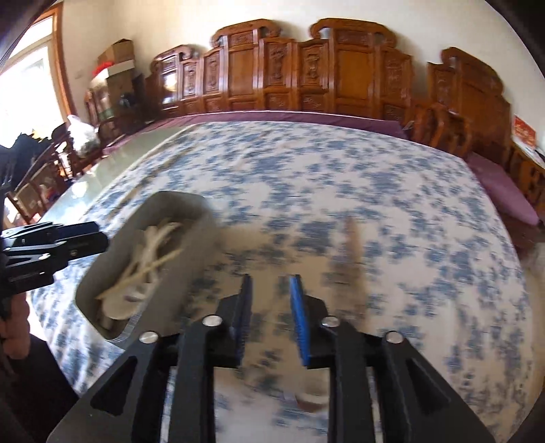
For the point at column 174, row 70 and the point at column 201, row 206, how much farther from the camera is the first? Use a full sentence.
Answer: Taking the point at column 201, row 206 as the reference, the point at column 174, row 70 is farther away by 0.941 m.
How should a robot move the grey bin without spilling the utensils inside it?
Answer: Grip it firmly by its rim or sides and keep it level while lifting and moving it slowly.
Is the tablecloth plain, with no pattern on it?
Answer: No, it has a blue, white and beige pattern.
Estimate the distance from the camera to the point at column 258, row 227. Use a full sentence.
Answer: The point at column 258, row 227 lies at roughly 0.289 m from the camera.
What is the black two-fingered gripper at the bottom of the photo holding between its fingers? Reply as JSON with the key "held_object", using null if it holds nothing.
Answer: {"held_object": null}
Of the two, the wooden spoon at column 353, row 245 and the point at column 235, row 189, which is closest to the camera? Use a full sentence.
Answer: Of the wooden spoon at column 353, row 245 and the point at column 235, row 189, the one in front from the camera's view is the wooden spoon at column 353, row 245.
